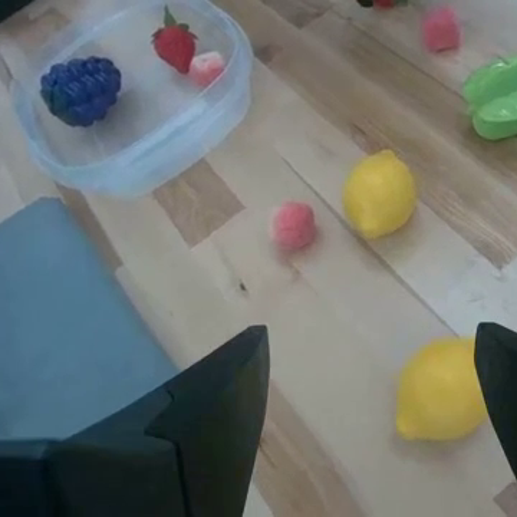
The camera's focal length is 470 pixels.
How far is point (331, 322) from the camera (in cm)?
27.3
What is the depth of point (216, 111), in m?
0.33
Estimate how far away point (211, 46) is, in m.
0.38
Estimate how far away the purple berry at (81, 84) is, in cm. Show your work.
Real span ~ 5.2 cm
Edge pixels: (81, 58), (81, 127)
Apparent span = 127 - 58 = 69 px
Depth = focal length * real span / apparent span = 470 * 5.2 / 69 = 35.4 cm
